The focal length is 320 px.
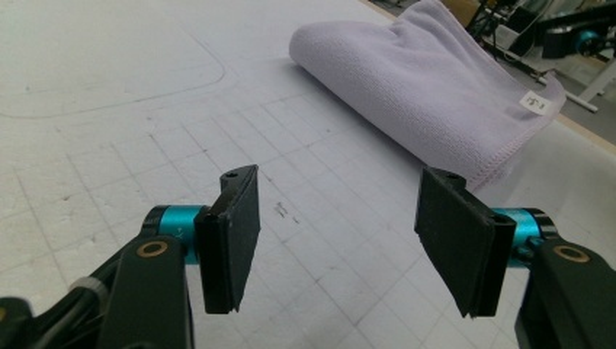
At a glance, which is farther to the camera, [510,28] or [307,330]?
[510,28]

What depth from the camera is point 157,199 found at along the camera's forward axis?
0.147 metres

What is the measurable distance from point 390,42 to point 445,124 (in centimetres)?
11.4

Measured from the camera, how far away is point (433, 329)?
5.53 inches

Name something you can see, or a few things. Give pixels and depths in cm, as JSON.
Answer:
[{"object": "towel", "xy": [436, 86], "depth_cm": 24.2}]

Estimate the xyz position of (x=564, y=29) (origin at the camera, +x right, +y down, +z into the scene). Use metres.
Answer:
(0.209, -0.116, 0.254)

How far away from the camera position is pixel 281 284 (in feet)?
0.442

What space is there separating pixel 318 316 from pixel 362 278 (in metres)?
0.030

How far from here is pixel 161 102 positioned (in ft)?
0.640

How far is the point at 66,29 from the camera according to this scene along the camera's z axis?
221 mm

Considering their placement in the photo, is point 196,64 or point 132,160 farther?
point 196,64

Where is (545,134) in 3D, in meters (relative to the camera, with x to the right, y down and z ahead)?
(0.264, -0.043, 0.345)

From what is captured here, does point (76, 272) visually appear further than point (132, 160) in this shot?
No

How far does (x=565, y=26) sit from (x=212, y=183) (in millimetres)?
304

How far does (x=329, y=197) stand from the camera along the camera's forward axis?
0.178 metres

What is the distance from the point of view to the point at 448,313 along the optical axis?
5.82 inches

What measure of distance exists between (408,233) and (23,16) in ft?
0.965

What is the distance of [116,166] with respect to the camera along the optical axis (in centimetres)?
15.4
